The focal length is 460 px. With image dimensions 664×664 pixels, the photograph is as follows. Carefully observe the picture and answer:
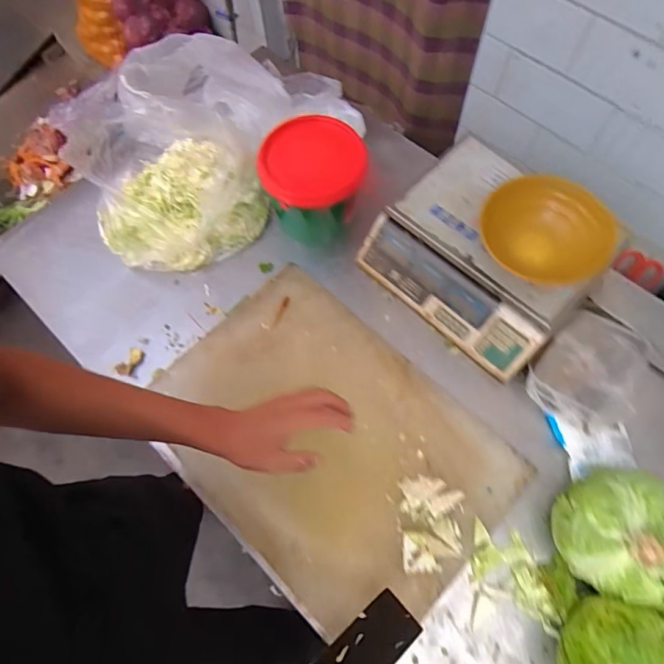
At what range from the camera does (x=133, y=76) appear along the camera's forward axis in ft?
3.276

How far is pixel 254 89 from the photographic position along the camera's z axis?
0.975 meters

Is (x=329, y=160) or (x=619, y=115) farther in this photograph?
(x=619, y=115)

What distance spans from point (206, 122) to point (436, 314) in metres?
0.585

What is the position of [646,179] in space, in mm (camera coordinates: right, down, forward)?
(688, -333, 1001)

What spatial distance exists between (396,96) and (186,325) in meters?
1.176

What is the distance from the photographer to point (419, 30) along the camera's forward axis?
52.35 inches

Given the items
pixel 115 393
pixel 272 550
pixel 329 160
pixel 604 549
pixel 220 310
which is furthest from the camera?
pixel 220 310

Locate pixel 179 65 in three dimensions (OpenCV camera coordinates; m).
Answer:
(-0.342, -0.595, 1.022)

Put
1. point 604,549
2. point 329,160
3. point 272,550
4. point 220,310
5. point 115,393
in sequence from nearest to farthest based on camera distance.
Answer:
point 115,393 → point 604,549 → point 272,550 → point 329,160 → point 220,310

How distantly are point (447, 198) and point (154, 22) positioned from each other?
1.593 metres

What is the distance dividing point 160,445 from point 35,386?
29.4 centimetres

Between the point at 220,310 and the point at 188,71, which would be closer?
the point at 220,310

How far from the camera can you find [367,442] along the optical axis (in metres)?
0.736

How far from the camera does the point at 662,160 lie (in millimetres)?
946

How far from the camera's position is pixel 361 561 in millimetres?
669

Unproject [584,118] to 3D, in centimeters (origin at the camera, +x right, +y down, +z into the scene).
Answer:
(55.1, -46.7, 99.9)

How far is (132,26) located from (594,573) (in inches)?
89.56

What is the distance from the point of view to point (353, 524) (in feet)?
2.261

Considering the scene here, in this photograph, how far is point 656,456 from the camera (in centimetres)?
70.6

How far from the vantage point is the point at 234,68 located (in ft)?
3.273

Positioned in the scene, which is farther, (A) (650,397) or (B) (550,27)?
(B) (550,27)

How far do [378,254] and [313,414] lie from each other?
1.348 feet
